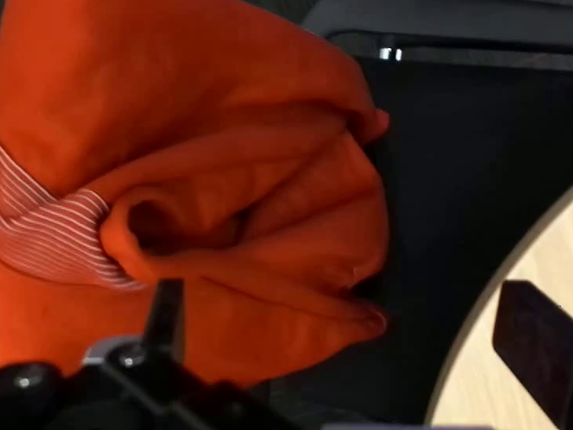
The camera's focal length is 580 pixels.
the jacket @ (187,53) camera distance - 33.8 cm.
the point at (286,30) depth from viewpoint - 41.3 cm.
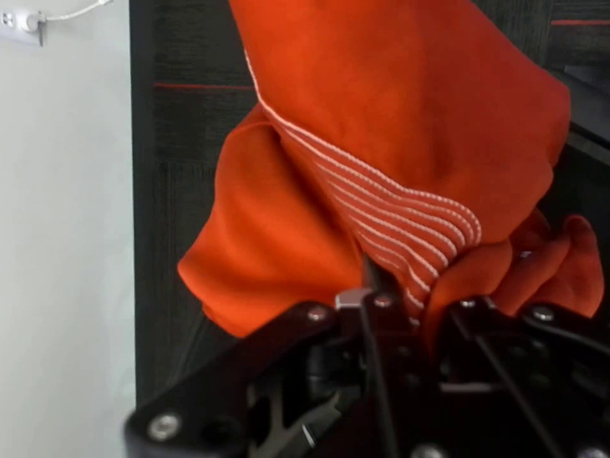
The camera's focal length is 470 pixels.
the jacket @ (402,102) camera distance - 14.7 cm.
the point at (45,404) depth from viewpoint - 118.2 cm.
